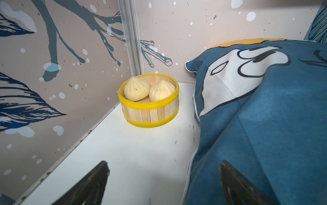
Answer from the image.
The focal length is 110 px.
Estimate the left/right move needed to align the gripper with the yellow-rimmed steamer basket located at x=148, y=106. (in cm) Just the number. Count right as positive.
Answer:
-3.0
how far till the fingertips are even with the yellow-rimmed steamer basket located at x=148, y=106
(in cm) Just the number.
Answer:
15.5
